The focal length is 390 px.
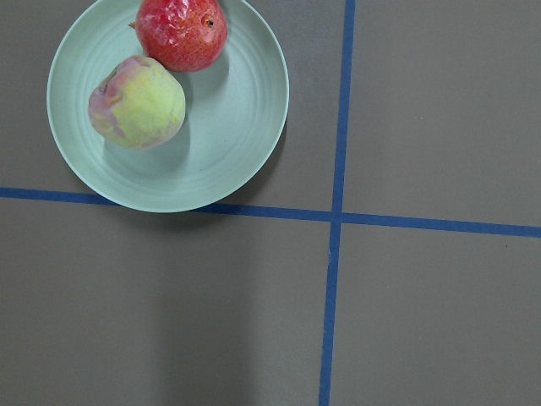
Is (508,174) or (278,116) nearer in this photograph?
(278,116)

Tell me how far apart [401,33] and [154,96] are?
247 millimetres

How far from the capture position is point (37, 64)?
36.6 cm

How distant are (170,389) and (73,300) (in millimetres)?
123

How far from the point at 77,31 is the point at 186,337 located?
300 mm

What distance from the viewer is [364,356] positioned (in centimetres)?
37.0

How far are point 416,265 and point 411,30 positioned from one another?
0.749 feet

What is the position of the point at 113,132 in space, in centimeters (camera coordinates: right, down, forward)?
(-12.5, -5.5, 31.0)

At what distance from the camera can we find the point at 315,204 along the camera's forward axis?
0.37 m

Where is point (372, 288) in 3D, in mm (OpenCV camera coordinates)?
(97, 83, 372)

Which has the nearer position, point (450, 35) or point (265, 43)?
point (265, 43)

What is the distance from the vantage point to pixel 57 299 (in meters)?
0.36

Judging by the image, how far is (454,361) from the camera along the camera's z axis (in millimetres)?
371

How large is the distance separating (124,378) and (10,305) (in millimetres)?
127

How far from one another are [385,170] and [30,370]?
0.38m

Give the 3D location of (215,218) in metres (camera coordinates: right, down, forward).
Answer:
(-0.052, 0.016, 0.371)

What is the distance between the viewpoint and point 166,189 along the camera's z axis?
353mm

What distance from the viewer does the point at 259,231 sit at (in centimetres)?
37.1

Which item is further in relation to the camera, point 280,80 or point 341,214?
point 341,214

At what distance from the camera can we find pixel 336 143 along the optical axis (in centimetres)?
37.6

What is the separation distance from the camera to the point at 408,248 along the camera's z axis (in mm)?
374
